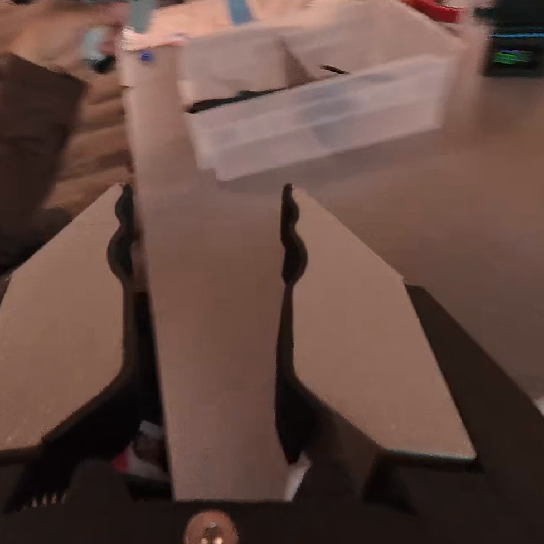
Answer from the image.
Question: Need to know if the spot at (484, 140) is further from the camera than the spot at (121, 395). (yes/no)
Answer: Yes.

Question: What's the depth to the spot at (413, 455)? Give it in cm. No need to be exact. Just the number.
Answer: 7

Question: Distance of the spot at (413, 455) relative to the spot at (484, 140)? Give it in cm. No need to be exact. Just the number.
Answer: 54

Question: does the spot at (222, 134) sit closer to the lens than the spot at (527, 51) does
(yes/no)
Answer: Yes.

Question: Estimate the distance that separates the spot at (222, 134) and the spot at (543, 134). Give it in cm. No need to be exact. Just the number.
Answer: 35

